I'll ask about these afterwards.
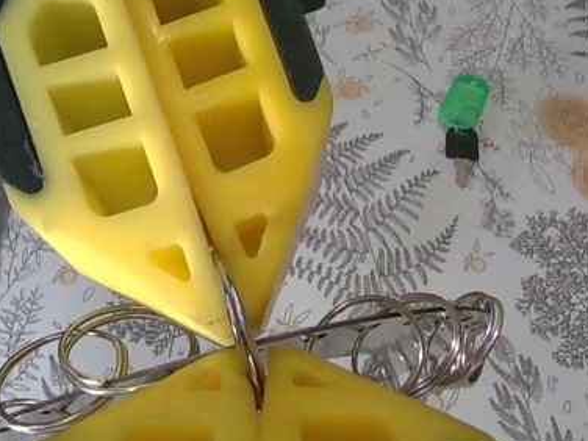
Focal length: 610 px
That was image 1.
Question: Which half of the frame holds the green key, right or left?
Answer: Right.

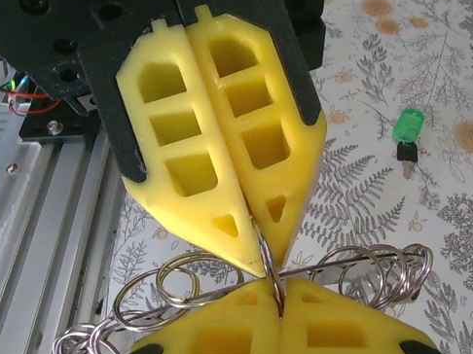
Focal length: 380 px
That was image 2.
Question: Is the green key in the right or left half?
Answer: Right.

